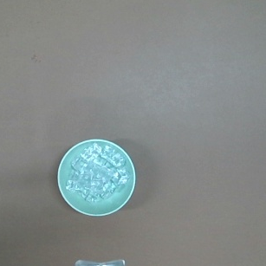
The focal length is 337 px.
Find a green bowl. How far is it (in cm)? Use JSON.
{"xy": [96, 178], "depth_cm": 60.1}
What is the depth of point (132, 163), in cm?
57.2
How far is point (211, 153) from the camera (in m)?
0.622
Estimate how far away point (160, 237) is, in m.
0.644
